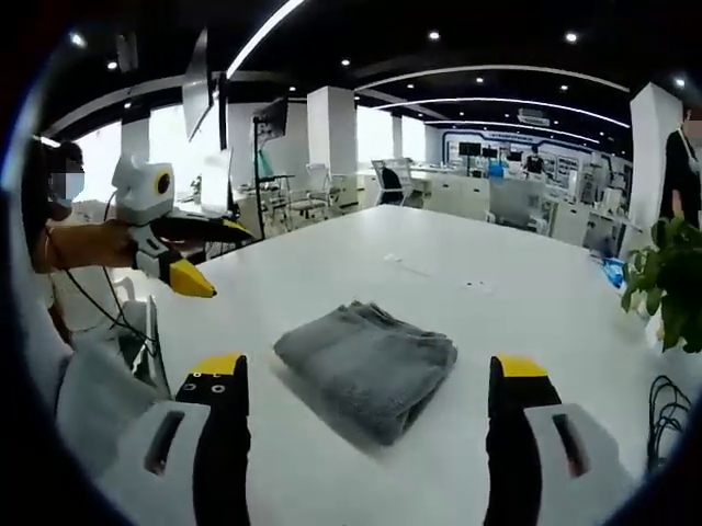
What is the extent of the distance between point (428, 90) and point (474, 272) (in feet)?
17.897

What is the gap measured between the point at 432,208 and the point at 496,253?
2421 mm

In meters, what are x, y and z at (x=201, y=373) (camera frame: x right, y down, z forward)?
(-0.069, 0.050, 0.073)

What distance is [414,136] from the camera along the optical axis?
597.5 centimetres

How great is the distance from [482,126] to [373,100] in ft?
10.651

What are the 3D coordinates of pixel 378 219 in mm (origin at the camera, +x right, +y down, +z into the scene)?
(72, -160, 1007)

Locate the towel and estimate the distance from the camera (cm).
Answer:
[368, 367], 25.6 cm

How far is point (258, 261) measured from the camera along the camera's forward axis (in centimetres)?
64.8

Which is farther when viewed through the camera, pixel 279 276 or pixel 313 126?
pixel 313 126

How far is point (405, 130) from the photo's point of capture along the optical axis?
5.699 m

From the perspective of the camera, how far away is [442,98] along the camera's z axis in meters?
4.401

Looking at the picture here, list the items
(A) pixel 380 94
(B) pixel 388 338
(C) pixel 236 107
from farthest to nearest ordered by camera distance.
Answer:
1. (A) pixel 380 94
2. (C) pixel 236 107
3. (B) pixel 388 338

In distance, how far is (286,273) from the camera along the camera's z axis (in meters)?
0.571

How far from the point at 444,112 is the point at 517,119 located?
218.7 cm

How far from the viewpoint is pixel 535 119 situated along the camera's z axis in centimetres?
393.0

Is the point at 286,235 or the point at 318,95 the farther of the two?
the point at 318,95

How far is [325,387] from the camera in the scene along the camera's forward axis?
239 mm

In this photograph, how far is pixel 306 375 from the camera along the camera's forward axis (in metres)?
0.261
